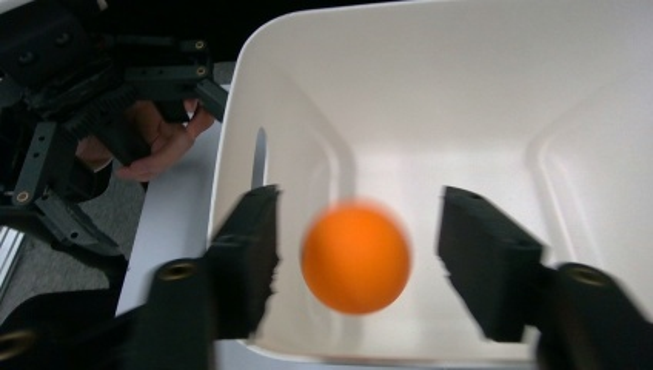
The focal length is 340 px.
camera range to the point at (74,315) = 466 mm.
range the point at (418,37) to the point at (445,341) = 207 mm.
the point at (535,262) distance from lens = 71 mm.
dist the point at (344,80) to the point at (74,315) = 501 mm.
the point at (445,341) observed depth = 236 mm.
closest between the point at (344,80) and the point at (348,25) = The point at (348,25).
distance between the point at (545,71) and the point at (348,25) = 147 mm.
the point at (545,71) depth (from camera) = 235 mm.
